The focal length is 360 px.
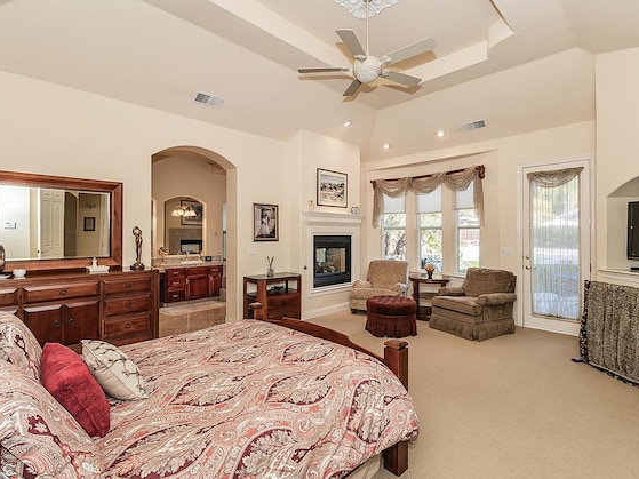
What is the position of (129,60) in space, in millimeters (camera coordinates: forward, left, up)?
(3680, 1945, 1843)

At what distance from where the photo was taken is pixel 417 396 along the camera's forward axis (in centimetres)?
308

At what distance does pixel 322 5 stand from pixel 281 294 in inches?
144

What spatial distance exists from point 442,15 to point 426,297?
14.1ft

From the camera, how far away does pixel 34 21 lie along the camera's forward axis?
10.2 ft

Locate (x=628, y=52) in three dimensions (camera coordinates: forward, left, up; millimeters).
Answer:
(3424, -3012, 1829)

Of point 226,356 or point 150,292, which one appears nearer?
point 226,356

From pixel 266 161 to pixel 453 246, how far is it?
351 cm

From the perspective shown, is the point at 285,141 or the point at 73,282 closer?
the point at 73,282

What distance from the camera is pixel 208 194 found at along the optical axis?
8274 mm

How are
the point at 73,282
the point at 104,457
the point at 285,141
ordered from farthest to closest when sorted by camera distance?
the point at 285,141, the point at 73,282, the point at 104,457

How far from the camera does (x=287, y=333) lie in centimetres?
262

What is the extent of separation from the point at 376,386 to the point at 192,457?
36.9 inches

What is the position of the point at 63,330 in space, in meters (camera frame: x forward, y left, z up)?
(3.38, 2.41, -0.86)

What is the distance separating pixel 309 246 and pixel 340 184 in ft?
4.28

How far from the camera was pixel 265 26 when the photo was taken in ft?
11.7

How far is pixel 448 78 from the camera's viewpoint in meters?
4.58

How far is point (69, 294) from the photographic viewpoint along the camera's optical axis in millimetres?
3407

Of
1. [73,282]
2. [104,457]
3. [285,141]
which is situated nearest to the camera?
[104,457]

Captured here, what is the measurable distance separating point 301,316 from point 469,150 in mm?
3872

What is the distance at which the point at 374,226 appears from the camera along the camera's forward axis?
285 inches

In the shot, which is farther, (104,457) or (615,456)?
(615,456)

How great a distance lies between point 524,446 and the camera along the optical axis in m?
2.35
